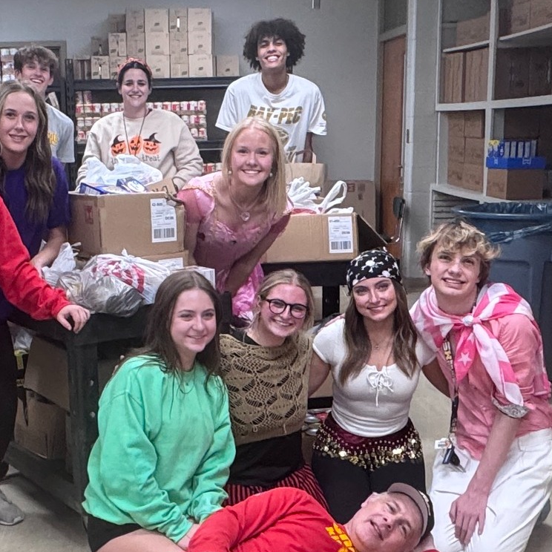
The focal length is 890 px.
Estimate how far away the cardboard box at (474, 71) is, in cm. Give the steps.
Opposite edges: (476, 49), (475, 101)
Actual size ≈ 34.4 cm
Apparent size = √((476 - 475)² + (101 - 49)²) = 52 px
Depth = focal length · actual size / apparent size = 890 · 34.4 / 52 = 588.8 cm
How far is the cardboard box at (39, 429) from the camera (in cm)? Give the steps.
Opposite edges: (39, 394), (39, 456)
Actual size ≈ 21.0 cm
Apparent size = 456 - 394 = 62 px
Depth = focal length · actual size / apparent size = 890 · 21.0 / 62 = 301.5 cm
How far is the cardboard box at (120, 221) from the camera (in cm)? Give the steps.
Opposite edges: (71, 225), (184, 225)
Actual size ≈ 35.0 cm
Apparent size = 184 - 71 = 113 px
Depth = focal length · actual size / apparent size = 890 · 35.0 / 113 = 275.7 cm
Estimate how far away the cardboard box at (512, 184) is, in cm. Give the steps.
Opposite edges: (485, 184), (544, 184)
Actual size ≈ 34.6 cm
Apparent size = 544 - 485 = 59 px
Depth = focal length · actual size / apparent size = 890 · 34.6 / 59 = 521.9 cm
